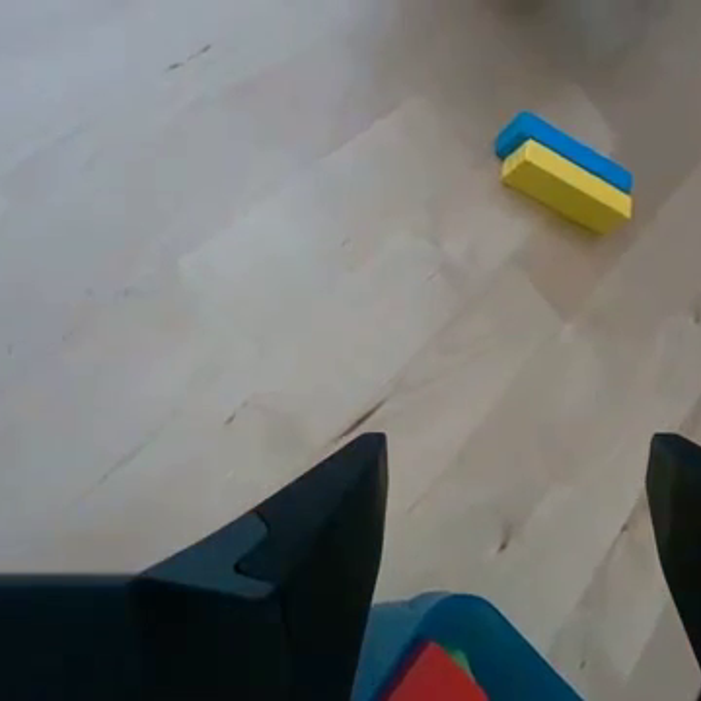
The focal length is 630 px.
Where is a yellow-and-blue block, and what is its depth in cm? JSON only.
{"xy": [555, 168], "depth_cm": 32.9}
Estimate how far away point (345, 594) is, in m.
0.08
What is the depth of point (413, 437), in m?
0.28
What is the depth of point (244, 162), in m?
0.27
